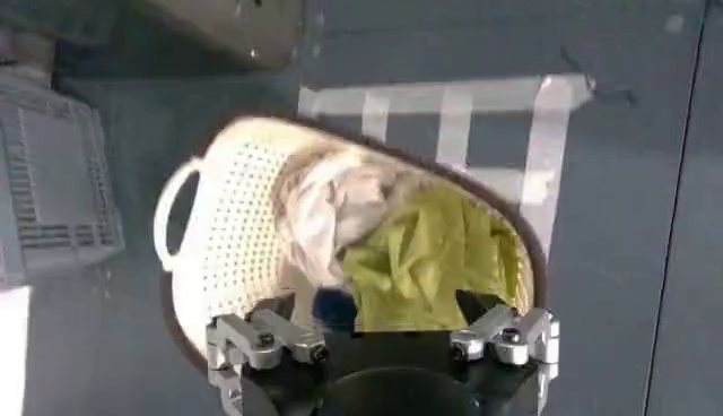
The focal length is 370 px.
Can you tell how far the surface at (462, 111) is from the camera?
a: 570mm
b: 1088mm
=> a
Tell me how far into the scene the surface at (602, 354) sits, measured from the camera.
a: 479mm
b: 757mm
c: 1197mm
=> a
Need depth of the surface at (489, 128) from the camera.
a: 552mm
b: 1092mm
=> a
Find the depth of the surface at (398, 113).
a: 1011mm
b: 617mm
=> b
